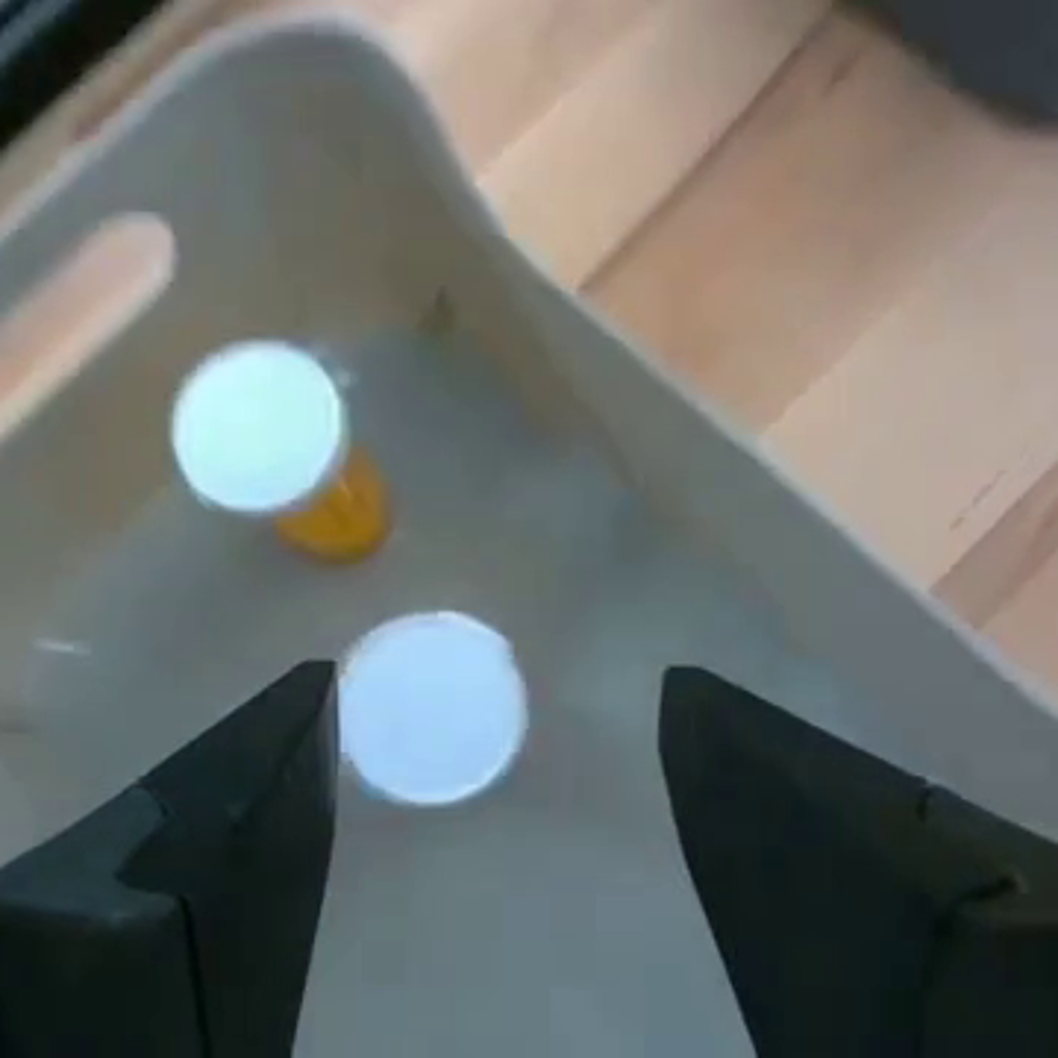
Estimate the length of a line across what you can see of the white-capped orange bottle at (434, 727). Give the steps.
Real span: about 2.8 cm
Edge pixels: (434, 612), (434, 806)
Span in pixels = 806 - 612 = 194 px
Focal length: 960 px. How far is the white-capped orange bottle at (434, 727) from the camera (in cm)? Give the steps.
Depth = focal length * real span / span in pixels = 960 * 2.8 / 194 = 13.9 cm
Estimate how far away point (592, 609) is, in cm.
19.7
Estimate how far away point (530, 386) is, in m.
0.204
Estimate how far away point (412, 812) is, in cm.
19.4
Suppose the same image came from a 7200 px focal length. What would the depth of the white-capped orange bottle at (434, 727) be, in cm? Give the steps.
Depth = focal length * real span / span in pixels = 7200 * 2.8 / 194 = 103.9 cm
